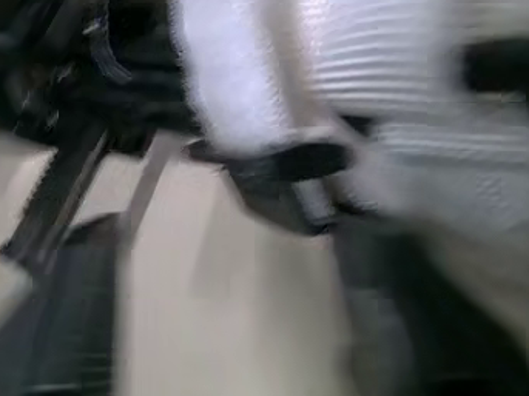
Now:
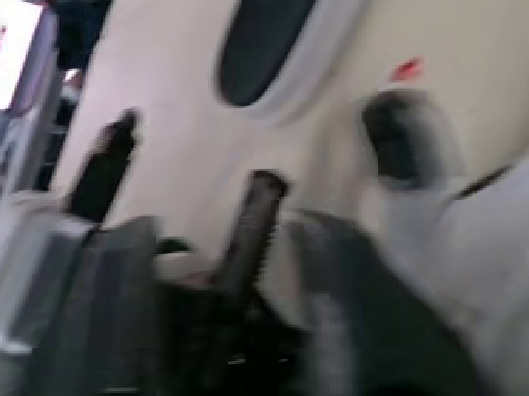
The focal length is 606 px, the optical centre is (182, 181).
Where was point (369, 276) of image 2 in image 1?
on the gripper
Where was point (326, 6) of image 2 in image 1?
out of view
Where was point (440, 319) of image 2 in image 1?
on the gripper
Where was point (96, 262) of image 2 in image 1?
on the gripper
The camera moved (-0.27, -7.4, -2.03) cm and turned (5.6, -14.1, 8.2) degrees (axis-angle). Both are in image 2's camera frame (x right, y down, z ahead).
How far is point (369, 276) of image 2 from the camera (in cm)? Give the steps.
In image 1: it moves with the camera, so can't triangulate
Depth ≈ 7.8 cm
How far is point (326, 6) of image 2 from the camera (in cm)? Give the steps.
In image 1: out of view, so can't triangulate
Depth ≈ 28.3 cm
